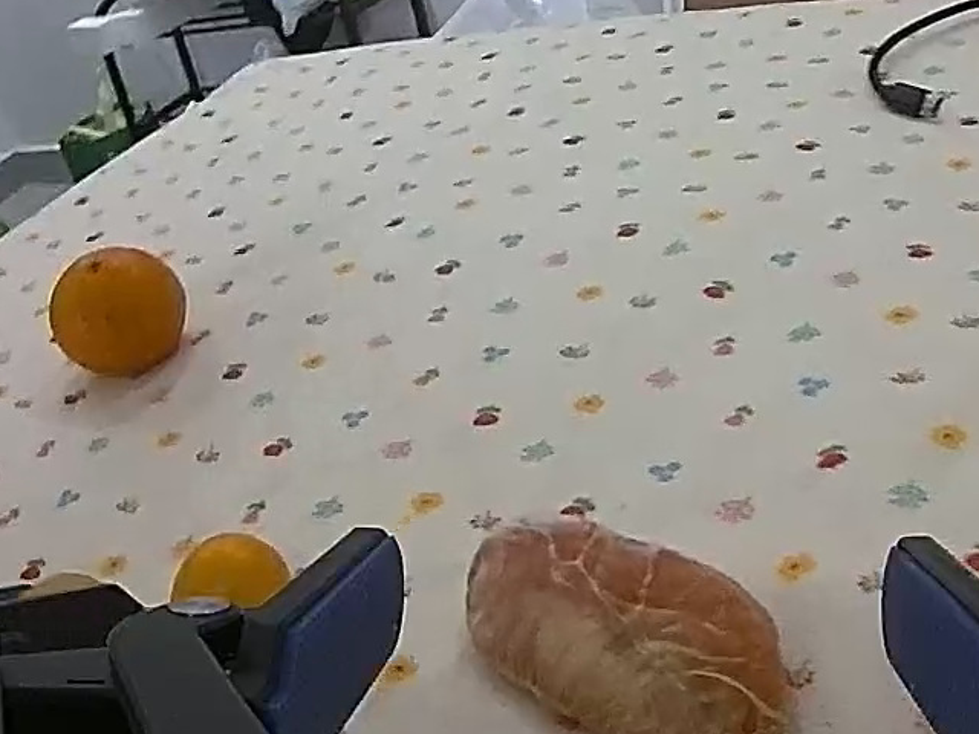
### If I nudge the small yellow fruit at column 236, row 569 closer to the brown peeled fruit at column 618, row 632, which way does it travel in the photo, right or left?
right

### To shift the view from the brown peeled fruit at column 618, row 632 toward the small yellow fruit at column 236, row 569, should the camera pan right or left?
left

### If pixel size alone were used to judge real size, would that method overestimate or underestimate the small orange fruit at column 117, row 308 relative to the brown peeled fruit at column 618, row 632?
underestimate

